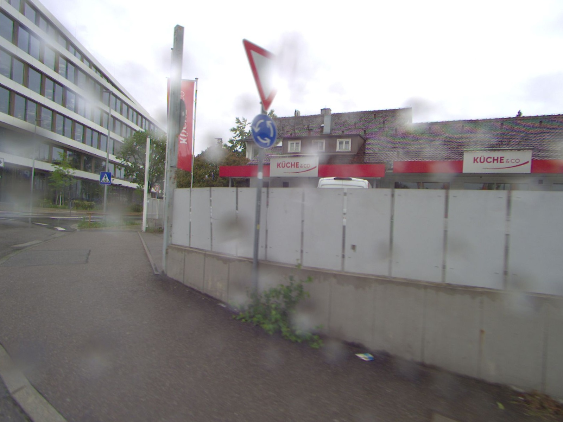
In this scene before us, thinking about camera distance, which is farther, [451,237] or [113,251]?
[113,251]

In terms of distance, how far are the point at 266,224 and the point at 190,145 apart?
16520mm

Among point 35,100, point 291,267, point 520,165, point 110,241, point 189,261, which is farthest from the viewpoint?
point 35,100

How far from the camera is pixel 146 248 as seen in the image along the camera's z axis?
9.14 metres

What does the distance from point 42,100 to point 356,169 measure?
4980cm

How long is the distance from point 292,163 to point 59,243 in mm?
11869

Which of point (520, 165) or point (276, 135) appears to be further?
point (520, 165)

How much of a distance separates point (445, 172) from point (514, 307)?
16.1 metres

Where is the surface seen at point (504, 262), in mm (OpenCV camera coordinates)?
(2078, 459, 3242)

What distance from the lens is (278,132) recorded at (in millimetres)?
4409

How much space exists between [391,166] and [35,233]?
16628 mm

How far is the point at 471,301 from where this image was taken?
3285 mm

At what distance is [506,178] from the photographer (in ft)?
60.8

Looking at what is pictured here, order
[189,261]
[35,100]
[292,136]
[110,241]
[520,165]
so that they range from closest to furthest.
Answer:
[292,136]
[189,261]
[110,241]
[520,165]
[35,100]

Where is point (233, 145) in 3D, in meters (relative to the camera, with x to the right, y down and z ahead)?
(-5.49, -7.16, 39.41)

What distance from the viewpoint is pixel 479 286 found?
131 inches

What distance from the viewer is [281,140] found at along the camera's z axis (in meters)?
4.37

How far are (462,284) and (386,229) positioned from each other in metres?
0.88

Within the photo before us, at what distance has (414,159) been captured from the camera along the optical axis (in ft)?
64.4

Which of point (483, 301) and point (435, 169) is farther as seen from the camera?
point (435, 169)

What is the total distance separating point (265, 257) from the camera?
4.44m

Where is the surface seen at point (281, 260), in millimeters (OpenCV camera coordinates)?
(0, 588, 4310)

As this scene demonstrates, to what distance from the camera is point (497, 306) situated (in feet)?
10.4
